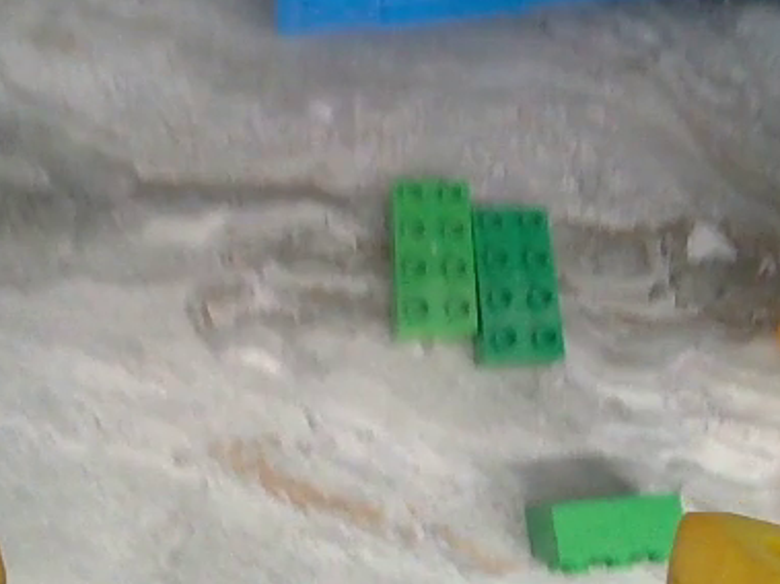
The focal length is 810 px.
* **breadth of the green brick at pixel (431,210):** 1.2 inches
